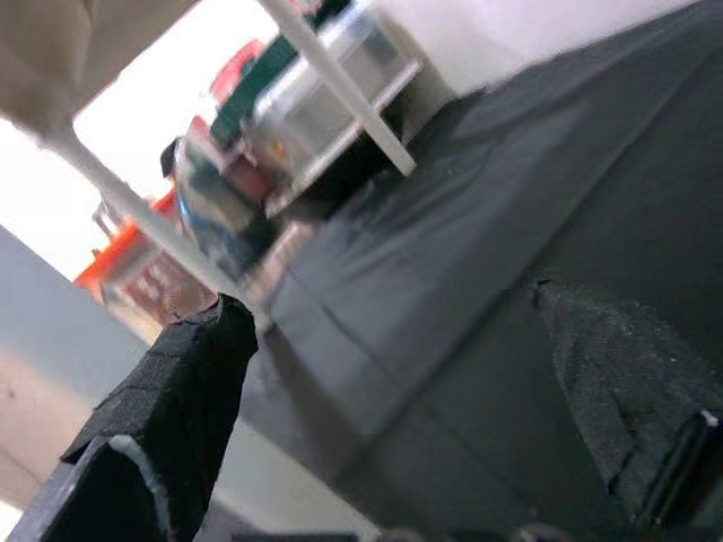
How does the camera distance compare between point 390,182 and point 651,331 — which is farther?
point 390,182

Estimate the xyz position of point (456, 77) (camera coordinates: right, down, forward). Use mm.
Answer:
(191, -392, 911)

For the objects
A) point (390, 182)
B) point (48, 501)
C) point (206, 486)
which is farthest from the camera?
point (390, 182)

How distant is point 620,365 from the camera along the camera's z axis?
2.93 inches

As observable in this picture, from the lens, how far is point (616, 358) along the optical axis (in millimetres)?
75

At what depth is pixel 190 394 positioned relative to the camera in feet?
0.244

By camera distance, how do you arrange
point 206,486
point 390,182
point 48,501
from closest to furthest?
point 48,501
point 206,486
point 390,182

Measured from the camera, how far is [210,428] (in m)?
0.079

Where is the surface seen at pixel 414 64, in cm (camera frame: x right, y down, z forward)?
(10.0, -40.0, 87.4)

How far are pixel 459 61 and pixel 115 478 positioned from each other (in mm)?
963

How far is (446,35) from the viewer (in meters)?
0.861

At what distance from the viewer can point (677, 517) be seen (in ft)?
0.209

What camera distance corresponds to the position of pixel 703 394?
0.198ft

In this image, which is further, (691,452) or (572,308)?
(572,308)

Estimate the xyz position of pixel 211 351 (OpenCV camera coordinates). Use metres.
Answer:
(-0.027, 0.015, 0.083)

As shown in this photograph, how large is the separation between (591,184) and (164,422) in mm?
395

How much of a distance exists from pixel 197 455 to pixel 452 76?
37.99 inches

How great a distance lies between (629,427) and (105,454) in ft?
0.258

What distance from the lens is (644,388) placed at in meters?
0.069

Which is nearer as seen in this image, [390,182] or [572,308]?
[572,308]

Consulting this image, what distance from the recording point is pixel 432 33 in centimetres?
87.0

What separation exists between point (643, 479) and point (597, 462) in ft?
0.040
